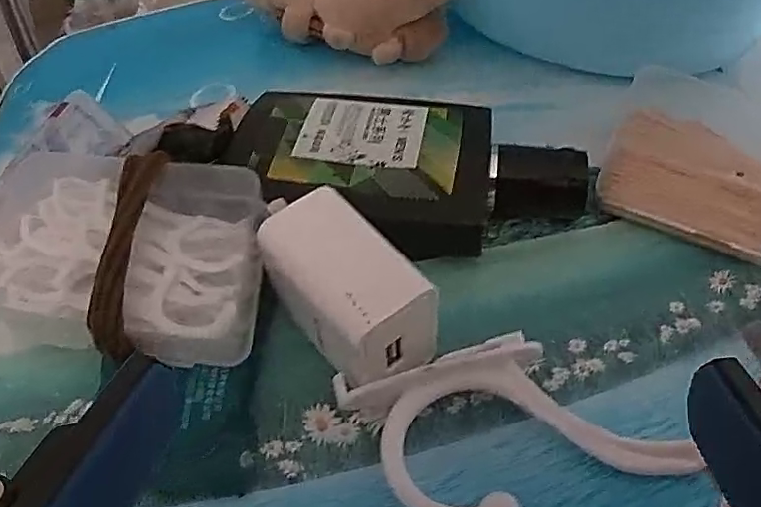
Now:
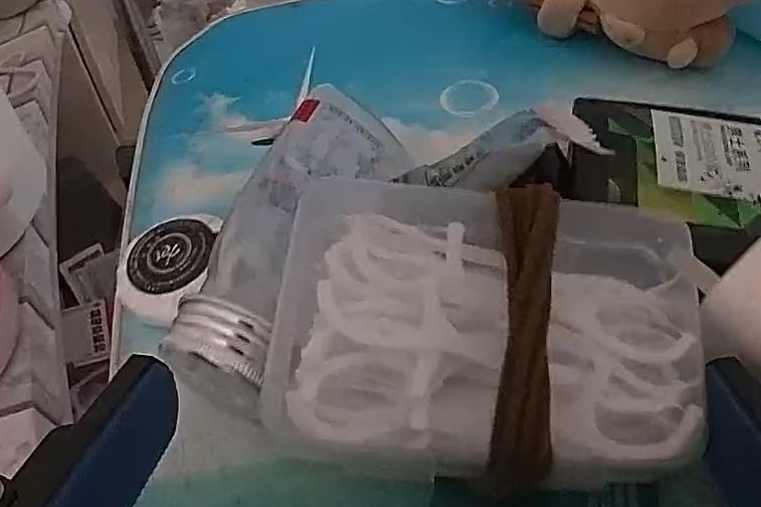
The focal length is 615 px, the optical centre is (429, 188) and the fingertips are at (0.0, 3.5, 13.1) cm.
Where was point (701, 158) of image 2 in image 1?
[340, 134]
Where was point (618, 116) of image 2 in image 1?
[284, 105]
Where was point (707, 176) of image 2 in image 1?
[338, 148]
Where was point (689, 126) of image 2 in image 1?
[343, 110]
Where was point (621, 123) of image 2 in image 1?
[283, 110]
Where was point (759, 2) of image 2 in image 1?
[471, 2]
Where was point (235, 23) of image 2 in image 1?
[66, 43]
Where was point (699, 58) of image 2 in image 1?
[406, 54]
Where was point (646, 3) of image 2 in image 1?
[350, 11]
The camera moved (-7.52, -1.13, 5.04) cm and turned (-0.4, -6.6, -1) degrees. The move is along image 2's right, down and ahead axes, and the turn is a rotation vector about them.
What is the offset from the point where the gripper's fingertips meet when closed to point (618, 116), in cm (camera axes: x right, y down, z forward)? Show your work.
Same point in image 1: (284, 105)
Lens distortion: small
Without the rotation = (284, 105) rotated by (0.4, 6.6, 1) degrees = (358, 100)
Parallax in x = 358 − 618 = -260 px
Pixels from centre = 358 − 429 = -71 px
Depth = (focal length × move right − pixels from centre × move ahead) ÷ parallax = (615 × (-7.52) − (-71) × 5.04) ÷ (-260) = (-4624.8 − (-357.84)) ÷ (-260) = -4266.96 ÷ (-260) = 16.4 cm
Right of the camera ≈ 5.2 cm
Down from the camera ≈ -2.0 cm
From the fingertips = (right, down, depth) − fingertips = (5.2, -2.0, 16.4) − (0.0, 3.5, 13.1) = (5.2, -5.5, 3.3) cm
Between the fingers? no
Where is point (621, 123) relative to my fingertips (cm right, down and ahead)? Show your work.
Same point in image 1: (283, 110)
Lens distortion: small
Without the rotation = (283, 110) rotated by (0.4, 6.6, 1) degrees = (357, 105)
Parallax in x = 357 − 621 = -264 px
Pixels from centre = 357 − 429 = -72 px
Depth = (focal length × move right − pixels from centre × move ahead) ÷ parallax = (615 × (-7.52) − (-72) × 5.04) ÷ (-264) = (-4624.8 − (-362.88)) ÷ (-264) = -4261.92 ÷ (-264) = 16.1 cm
Right of the camera ≈ 5.2 cm
Down from the camera ≈ -1.8 cm
From the fingertips = (right, down, depth) − fingertips = (5.2, -1.8, 16.1) − (0.0, 3.5, 13.1) = (5.2, -5.3, 3.0) cm
Between the fingers? no
